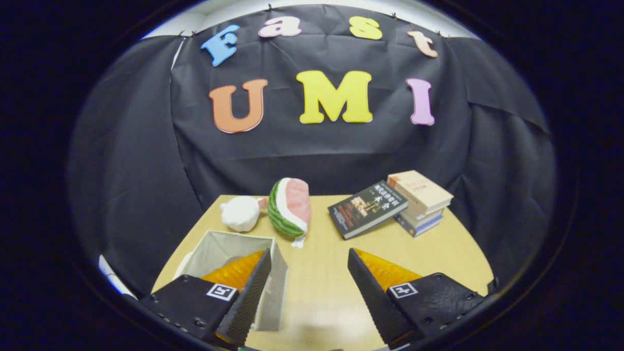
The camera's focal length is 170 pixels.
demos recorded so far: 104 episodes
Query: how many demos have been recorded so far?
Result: 104 episodes
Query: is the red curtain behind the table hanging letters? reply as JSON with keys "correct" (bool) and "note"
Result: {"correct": false, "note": "The curtain behind the table is black, not red; it does have letters on it."}
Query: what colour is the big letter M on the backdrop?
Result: yellow
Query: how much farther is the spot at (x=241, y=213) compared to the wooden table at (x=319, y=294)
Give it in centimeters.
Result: roughly 21.0 cm
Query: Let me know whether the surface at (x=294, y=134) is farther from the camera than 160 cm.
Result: nope
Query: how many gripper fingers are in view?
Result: There are two gripper fingers in view.
